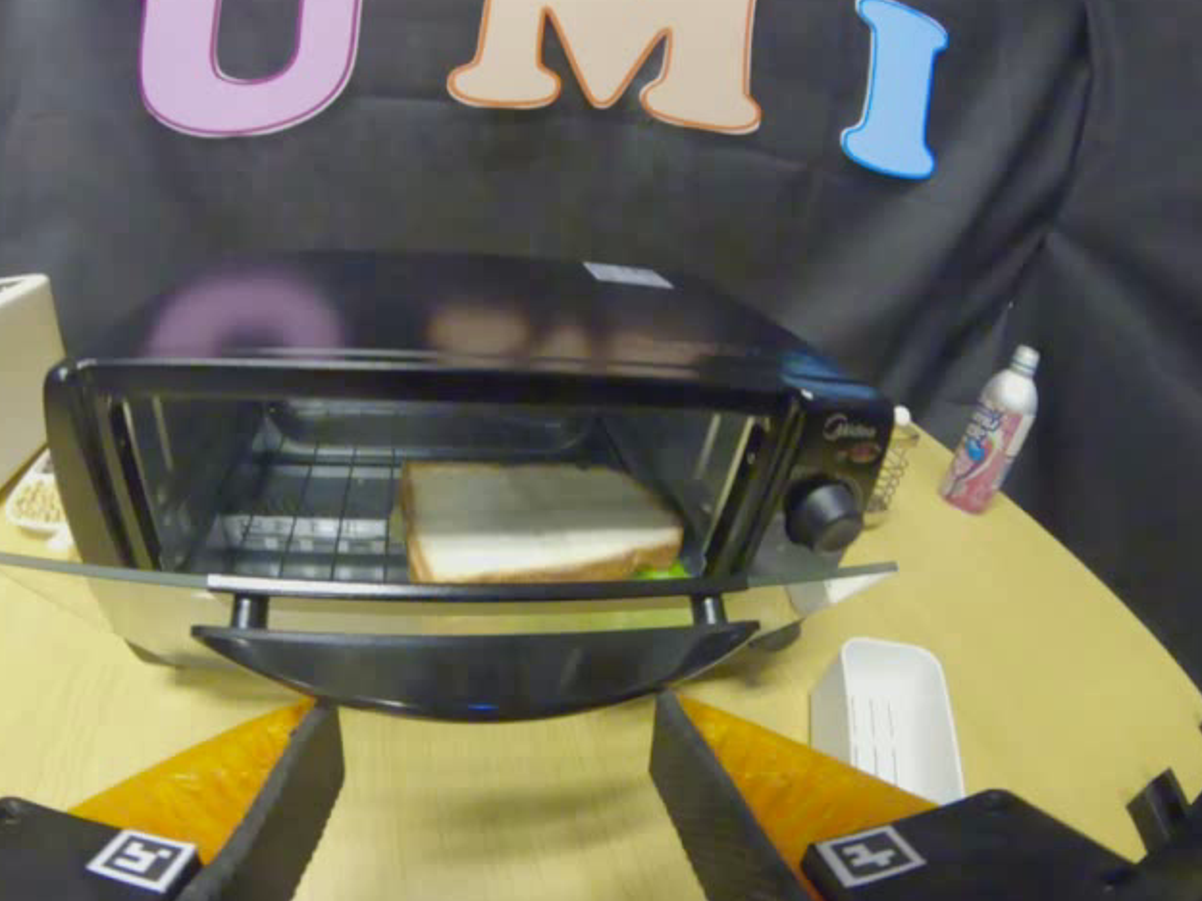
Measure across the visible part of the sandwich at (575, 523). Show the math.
True span ~ 11.1 cm
Edge pixels: (405, 523), (680, 523)
Apparent span = 680 - 405 = 275 px
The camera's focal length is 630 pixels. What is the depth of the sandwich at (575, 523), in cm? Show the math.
Depth = focal length * true span / apparent span = 630 * 11.1 / 275 = 25.4 cm
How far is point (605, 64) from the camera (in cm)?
51.0
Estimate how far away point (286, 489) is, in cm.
34.5
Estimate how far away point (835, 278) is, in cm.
68.7
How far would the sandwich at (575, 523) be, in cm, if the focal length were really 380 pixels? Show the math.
Depth = focal length * true span / apparent span = 380 * 11.1 / 275 = 15.3 cm
